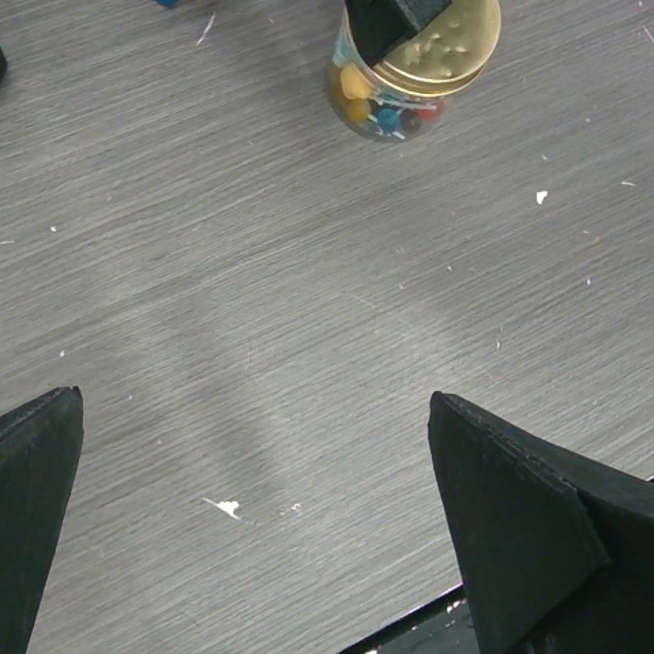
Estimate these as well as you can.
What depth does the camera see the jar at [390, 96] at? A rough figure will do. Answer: The depth is 327 millimetres.
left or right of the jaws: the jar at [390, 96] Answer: Right.
